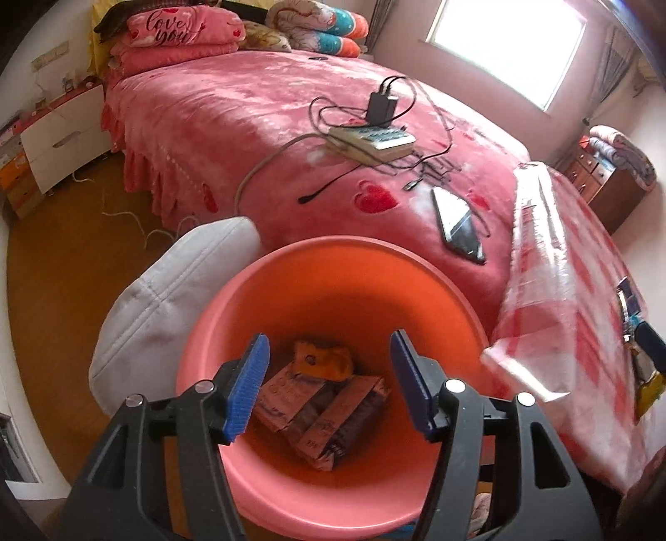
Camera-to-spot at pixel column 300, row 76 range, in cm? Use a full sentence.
The camera is 66.3 cm from the spot at pixel column 300, row 76.
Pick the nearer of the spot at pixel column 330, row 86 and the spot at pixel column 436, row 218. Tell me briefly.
Looks like the spot at pixel column 436, row 218.
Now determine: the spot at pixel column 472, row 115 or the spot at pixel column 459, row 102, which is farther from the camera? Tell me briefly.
The spot at pixel column 459, row 102 is farther.
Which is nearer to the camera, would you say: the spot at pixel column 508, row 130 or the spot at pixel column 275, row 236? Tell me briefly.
The spot at pixel column 275, row 236 sits closer.
